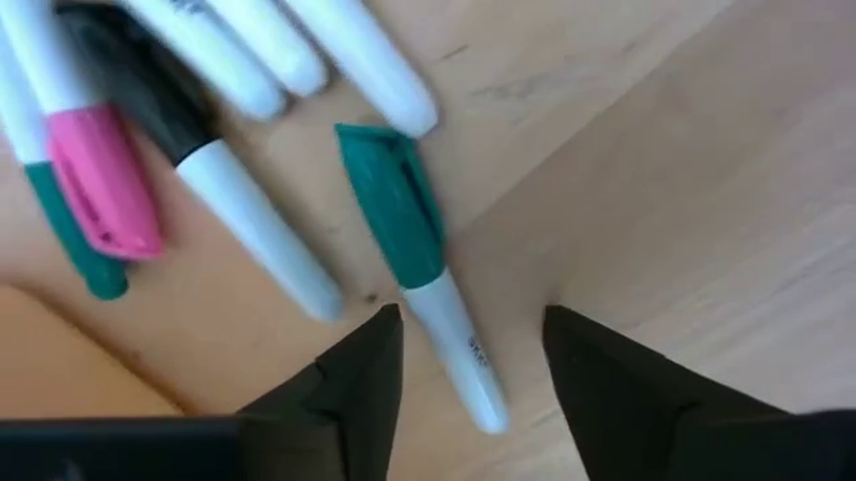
Horizontally, the green-capped marker seen at (x=425, y=273) is offset from the gripper to the left.
For the fingers to point right at the green-capped marker seen at (x=425, y=273), the wrist-cam view says move up.
